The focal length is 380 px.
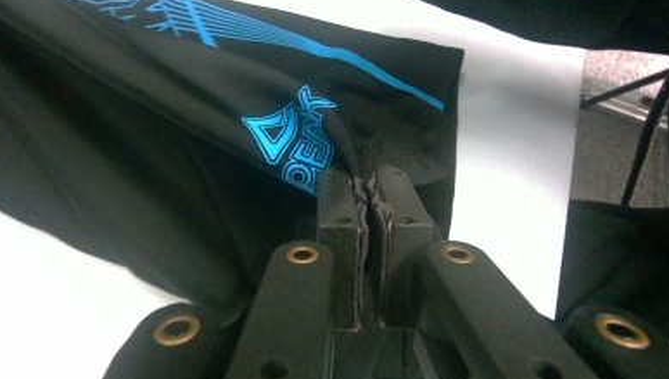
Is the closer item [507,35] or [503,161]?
[503,161]

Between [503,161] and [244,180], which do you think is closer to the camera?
[244,180]

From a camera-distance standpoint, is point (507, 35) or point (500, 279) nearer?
point (500, 279)

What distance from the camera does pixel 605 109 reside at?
41.34 inches

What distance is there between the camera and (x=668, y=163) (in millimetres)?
968

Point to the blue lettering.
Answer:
(313, 160)

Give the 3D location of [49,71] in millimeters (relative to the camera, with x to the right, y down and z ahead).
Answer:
(-151, -62, 191)

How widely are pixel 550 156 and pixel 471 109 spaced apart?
0.06 metres

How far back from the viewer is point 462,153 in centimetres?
24.2

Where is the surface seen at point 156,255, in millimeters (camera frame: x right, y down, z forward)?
(-88, 32, 182)

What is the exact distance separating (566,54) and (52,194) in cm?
35.7

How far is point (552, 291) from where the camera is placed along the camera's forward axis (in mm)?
205

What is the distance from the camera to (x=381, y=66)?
26.4 centimetres

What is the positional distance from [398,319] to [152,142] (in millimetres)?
162

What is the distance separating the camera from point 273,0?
0.979ft

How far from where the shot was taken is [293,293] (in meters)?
0.06

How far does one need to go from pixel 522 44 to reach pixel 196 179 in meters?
0.26

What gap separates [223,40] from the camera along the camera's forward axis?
26.4 centimetres
